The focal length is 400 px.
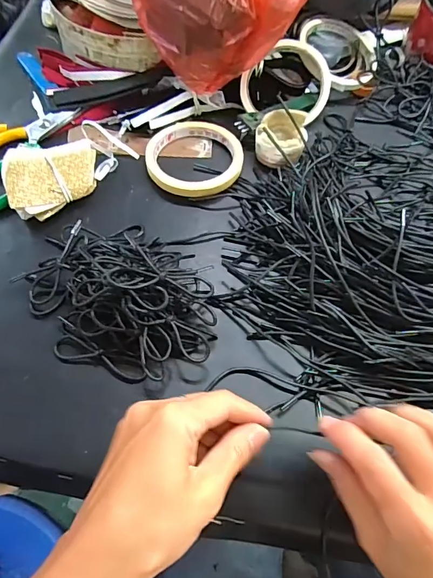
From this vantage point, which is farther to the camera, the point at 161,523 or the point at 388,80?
the point at 388,80

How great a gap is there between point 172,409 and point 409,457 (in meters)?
0.13

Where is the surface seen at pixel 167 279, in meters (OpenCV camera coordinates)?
(-0.035, -0.007, 0.287)

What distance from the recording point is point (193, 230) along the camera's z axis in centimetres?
37.2

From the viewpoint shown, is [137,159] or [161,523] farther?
[137,159]

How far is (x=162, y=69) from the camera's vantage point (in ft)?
1.38

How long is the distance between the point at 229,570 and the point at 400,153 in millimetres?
433

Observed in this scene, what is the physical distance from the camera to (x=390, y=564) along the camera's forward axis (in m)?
0.22

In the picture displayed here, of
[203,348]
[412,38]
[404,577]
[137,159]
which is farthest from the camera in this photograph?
[412,38]

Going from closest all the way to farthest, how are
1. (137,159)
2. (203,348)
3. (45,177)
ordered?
(203,348), (45,177), (137,159)

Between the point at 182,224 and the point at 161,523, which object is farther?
the point at 182,224

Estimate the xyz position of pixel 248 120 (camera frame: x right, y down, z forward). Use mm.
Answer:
(32, -169, 404)

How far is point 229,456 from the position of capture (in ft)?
0.74

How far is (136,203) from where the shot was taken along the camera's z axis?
38.2 centimetres

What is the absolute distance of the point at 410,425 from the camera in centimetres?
22.7

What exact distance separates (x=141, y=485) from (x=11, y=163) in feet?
0.99

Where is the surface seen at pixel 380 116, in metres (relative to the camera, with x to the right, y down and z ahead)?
(0.180, -0.190, 0.445)

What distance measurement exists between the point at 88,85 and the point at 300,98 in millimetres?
227

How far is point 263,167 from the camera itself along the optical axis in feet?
1.32

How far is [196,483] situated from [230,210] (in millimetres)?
248

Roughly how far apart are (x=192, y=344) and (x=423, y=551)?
0.19 meters

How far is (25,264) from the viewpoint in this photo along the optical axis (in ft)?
1.15

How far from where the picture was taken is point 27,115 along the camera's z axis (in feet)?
1.40
